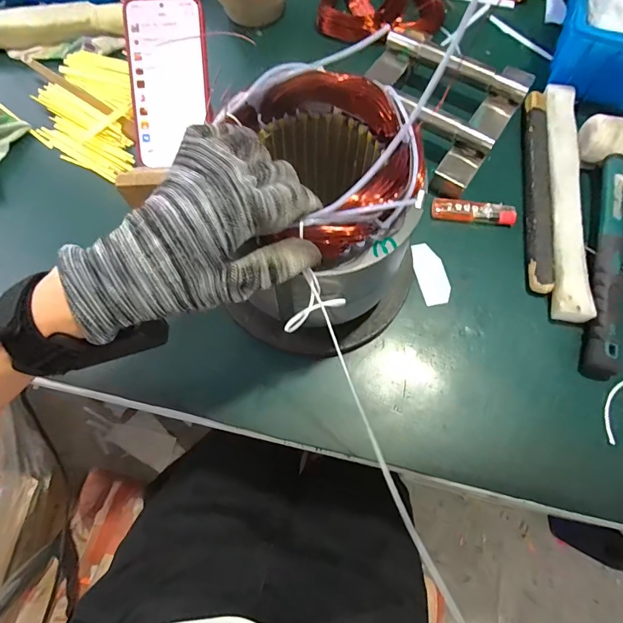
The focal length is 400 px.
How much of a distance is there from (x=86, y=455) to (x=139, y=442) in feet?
0.42

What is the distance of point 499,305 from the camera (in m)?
0.40

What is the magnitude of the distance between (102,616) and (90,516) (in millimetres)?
171

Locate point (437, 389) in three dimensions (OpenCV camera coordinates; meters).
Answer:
(0.118, 0.072, 0.371)

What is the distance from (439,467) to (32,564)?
508 millimetres

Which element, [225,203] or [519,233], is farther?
[519,233]

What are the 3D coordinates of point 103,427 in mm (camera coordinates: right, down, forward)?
(-541, 302, 1031)

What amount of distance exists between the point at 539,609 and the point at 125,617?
955mm

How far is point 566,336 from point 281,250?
31.2cm

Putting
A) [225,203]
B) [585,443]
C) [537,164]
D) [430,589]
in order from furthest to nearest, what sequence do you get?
[430,589]
[537,164]
[585,443]
[225,203]

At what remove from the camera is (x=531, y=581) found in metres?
0.92

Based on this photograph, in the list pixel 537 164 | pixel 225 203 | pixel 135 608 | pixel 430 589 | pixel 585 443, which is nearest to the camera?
pixel 225 203

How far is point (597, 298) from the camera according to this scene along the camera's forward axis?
0.38 metres

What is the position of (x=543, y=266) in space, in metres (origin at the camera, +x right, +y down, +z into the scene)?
(0.230, -0.045, 0.394)

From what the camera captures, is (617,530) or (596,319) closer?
(596,319)

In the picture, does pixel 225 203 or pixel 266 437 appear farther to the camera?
pixel 266 437

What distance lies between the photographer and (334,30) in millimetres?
566

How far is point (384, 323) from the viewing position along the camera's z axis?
37.7 centimetres

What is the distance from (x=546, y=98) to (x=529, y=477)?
0.43 metres

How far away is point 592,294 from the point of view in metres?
0.38

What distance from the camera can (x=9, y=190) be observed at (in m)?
0.46

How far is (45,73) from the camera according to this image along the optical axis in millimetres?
498

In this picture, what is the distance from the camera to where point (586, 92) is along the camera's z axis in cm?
47.9
